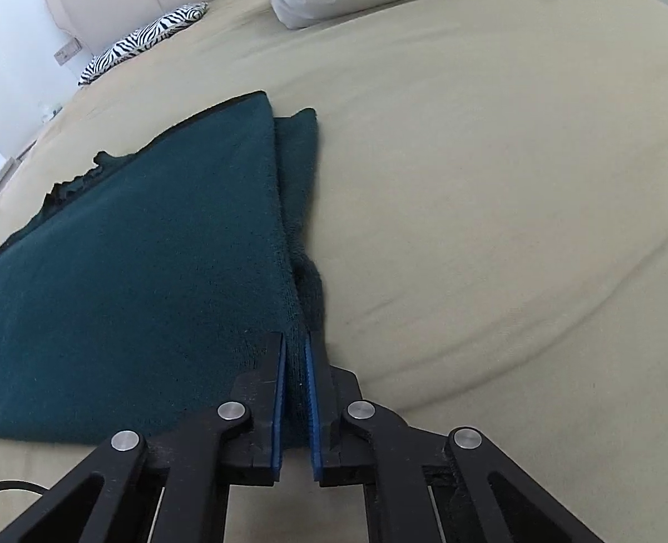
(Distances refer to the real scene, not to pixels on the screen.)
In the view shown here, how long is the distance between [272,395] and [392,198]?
11.3 centimetres

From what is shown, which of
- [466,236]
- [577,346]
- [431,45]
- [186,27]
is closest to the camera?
[577,346]

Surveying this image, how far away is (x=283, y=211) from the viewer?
0.170m

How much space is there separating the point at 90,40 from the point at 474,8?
5.607 feet

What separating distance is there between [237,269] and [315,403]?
0.084 meters

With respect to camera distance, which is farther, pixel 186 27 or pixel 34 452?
pixel 186 27

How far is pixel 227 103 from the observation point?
252mm

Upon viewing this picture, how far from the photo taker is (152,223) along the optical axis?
0.184m

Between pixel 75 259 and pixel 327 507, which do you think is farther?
pixel 75 259

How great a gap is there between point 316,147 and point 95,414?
196 millimetres

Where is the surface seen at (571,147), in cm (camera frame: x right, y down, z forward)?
(13.2, -6.5, 14.6)

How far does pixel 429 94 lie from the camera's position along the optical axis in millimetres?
201

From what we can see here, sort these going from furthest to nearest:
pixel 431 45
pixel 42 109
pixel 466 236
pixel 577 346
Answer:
pixel 42 109, pixel 431 45, pixel 466 236, pixel 577 346

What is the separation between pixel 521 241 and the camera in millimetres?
130

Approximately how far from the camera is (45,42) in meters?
1.035

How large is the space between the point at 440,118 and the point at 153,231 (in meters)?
0.183

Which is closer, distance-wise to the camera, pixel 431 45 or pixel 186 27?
pixel 431 45

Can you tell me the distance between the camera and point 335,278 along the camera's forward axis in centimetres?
14.8

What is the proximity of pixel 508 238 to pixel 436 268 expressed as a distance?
3.5cm

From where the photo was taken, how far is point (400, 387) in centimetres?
11.7

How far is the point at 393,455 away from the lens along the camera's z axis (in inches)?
2.61

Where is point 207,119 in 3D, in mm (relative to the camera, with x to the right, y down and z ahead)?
(-100, -124, 247)

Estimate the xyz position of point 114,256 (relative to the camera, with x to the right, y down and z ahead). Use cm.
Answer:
(-13.3, -0.9, 17.9)
